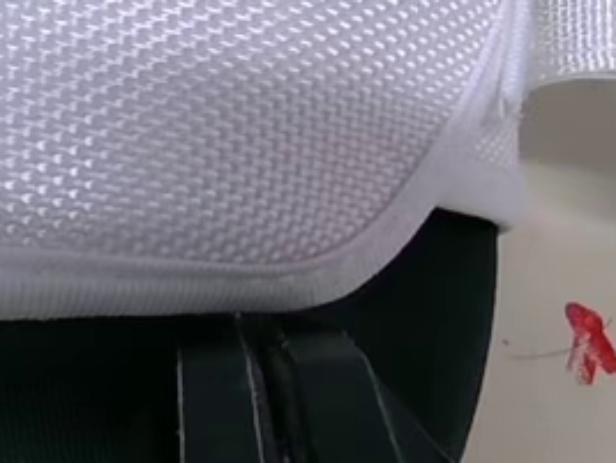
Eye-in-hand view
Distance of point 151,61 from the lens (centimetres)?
7.8
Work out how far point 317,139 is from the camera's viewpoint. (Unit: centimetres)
8.6
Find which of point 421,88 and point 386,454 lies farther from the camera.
point 421,88
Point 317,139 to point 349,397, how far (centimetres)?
2.5
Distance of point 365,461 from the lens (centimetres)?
6.6
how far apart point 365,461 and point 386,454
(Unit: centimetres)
0.2
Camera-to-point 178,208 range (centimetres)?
7.9
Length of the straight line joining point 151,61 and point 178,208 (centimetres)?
1.3
